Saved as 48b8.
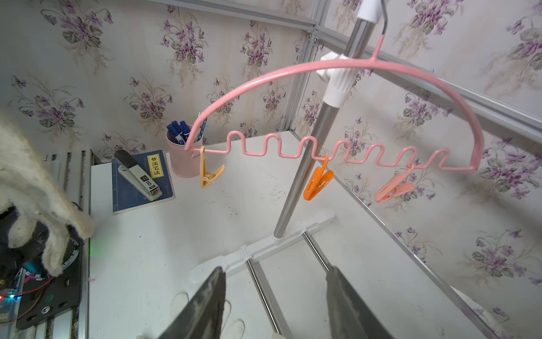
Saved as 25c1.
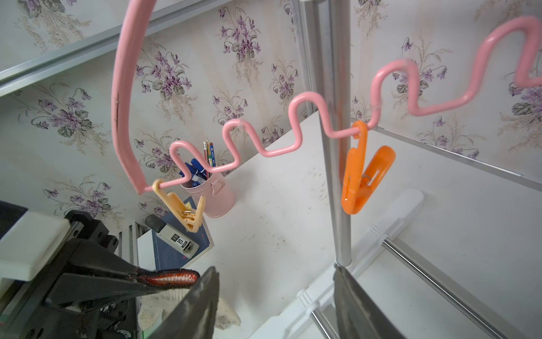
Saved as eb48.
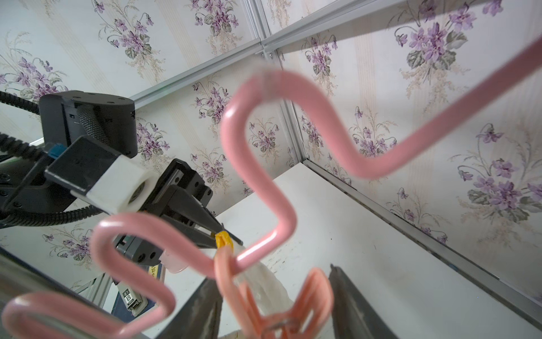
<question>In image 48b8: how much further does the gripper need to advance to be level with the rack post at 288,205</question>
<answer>24 cm.</answer>
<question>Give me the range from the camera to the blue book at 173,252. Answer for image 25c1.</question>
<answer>45 cm.</answer>
